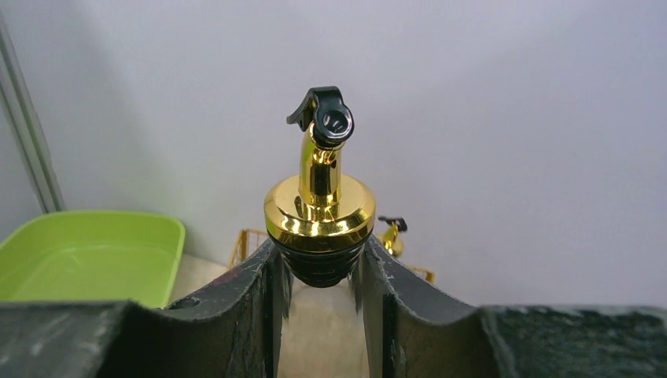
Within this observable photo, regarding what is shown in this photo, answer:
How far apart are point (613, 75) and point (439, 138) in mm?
203

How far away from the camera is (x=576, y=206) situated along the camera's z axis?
46.4 centimetres

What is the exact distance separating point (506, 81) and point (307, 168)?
0.405 metres

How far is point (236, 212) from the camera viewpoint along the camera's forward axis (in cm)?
62.7

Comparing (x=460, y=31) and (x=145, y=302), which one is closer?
(x=460, y=31)

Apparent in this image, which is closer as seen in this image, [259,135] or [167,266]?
[259,135]

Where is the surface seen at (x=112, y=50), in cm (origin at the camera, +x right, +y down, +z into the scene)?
(-34.3, -21.9, 52.2)

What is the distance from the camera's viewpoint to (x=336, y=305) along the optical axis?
0.124 metres

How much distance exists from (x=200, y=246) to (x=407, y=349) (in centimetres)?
70.1

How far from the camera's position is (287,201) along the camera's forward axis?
0.107 metres

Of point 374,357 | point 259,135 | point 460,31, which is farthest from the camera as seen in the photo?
point 259,135

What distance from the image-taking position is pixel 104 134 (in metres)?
0.611

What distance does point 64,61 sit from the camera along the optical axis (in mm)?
553

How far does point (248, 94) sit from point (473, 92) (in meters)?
0.314

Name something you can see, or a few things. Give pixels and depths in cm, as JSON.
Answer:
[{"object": "gold pourer", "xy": [390, 231], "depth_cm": 37.2}]

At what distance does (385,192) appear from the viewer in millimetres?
531

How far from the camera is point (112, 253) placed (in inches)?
26.16

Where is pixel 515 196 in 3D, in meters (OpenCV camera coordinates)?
(0.258, 0.007, 0.481)
